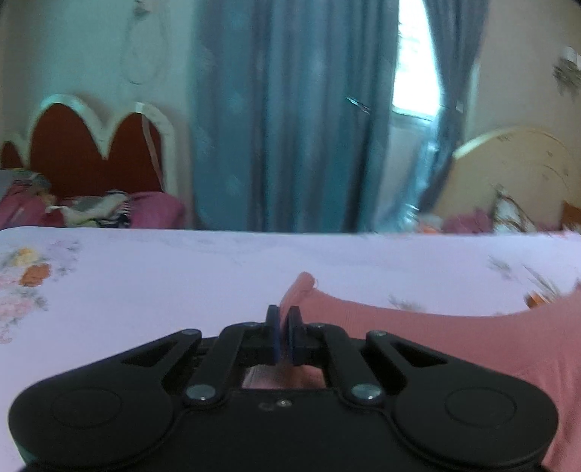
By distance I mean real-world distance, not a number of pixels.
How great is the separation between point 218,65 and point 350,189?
2.651ft

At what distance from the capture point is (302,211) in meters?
1.315

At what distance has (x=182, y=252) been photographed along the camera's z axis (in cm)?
38.9

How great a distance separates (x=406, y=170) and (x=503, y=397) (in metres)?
1.443

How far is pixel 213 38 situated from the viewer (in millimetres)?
947

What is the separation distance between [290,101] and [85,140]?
1043mm

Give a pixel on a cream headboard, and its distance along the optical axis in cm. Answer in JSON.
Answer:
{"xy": [517, 174], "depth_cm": 127.8}

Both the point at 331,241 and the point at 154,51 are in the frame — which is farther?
the point at 154,51

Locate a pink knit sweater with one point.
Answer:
(460,340)

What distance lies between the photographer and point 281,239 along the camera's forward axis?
1.456ft

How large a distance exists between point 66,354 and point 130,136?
4.033 feet

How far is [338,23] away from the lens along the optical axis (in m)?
0.945

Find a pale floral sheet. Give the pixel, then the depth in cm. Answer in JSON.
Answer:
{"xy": [177, 275], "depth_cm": 34.0}

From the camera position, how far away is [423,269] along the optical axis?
15.25 inches

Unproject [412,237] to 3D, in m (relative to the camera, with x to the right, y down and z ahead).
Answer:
(0.221, 0.001, 0.476)

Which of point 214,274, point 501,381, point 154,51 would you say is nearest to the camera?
point 501,381

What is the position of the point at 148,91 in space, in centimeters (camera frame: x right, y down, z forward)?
(-66.8, -69.9, 109.0)

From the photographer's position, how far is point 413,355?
0.268 ft

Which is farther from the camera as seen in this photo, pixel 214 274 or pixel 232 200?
pixel 232 200

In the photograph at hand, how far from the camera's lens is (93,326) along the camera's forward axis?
0.239 meters

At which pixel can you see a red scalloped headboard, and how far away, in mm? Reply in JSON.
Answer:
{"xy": [91, 151], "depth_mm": 1119}
